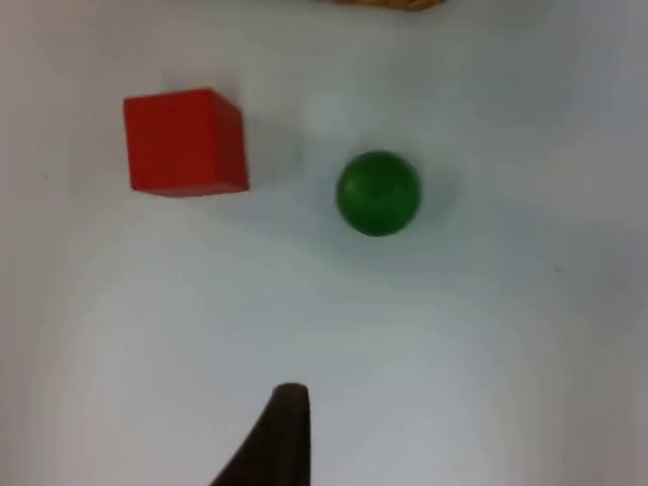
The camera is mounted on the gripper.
The camera sees the spot at (x=19, y=294) at a depth of 366 millimetres.
The camera sees the spot at (x=352, y=35) at a depth of 330 millimetres.
Measured from the camera, the spot at (x=220, y=255) is 343 millimetres away.
